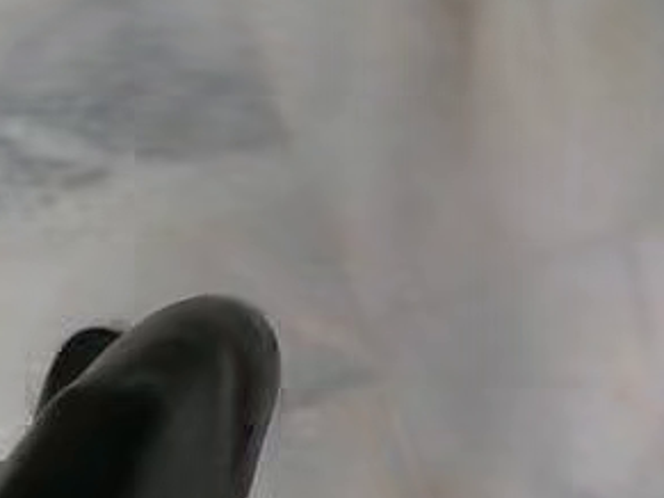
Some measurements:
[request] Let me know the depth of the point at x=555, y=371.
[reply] 62.4 cm
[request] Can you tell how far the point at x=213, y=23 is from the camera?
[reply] 68.8 cm
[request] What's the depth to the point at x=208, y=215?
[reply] 67.1 cm
